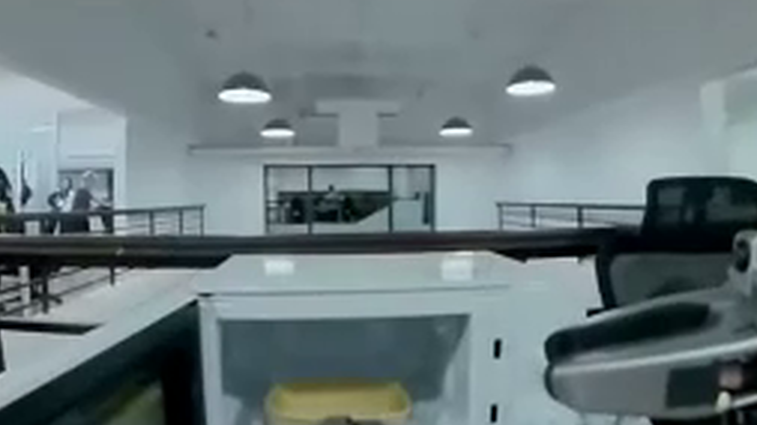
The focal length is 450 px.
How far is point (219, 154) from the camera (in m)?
7.57
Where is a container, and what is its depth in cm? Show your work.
Location: (339, 405)
Edge pixels: (267, 404), (411, 404)
Apparent size = 411 − 267 = 144 px
True size ≈ 18.5 cm
Distance = focal length × true size / apparent size = 450 × 18.5 / 144 = 57.8 cm
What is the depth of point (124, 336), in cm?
31.1
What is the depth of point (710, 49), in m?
3.68
